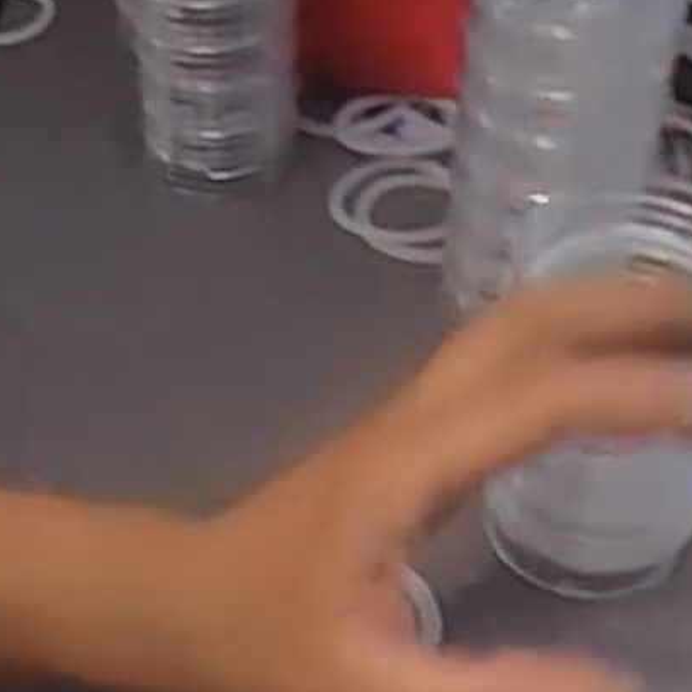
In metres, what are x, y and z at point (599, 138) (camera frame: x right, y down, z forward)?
(0.082, -0.067, 0.452)

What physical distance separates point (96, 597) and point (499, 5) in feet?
0.796

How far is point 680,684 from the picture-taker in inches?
15.49

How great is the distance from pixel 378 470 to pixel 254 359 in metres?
0.393

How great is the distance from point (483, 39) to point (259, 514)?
0.740 ft

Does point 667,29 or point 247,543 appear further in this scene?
point 667,29

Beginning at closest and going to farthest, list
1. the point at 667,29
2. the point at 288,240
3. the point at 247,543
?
the point at 247,543, the point at 667,29, the point at 288,240

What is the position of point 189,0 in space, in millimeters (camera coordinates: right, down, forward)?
(-63, -136, 533)

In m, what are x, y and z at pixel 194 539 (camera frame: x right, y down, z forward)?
(-0.034, 0.044, 0.296)

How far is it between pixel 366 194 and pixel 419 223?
0.127ft

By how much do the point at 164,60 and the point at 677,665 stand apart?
0.314m

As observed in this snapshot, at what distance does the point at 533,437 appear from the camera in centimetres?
25.6

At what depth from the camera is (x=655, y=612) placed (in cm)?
41.1

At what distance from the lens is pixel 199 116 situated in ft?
1.845

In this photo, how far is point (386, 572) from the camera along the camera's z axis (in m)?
0.268

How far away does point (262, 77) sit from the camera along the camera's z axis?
1.835 ft

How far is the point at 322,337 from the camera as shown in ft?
2.055

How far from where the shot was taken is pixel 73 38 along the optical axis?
732 millimetres

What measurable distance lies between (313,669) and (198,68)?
13.38 inches

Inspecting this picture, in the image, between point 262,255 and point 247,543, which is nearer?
point 247,543

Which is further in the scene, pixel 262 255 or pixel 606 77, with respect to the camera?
pixel 262 255

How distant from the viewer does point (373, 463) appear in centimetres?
26.9

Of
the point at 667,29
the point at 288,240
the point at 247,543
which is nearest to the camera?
the point at 247,543
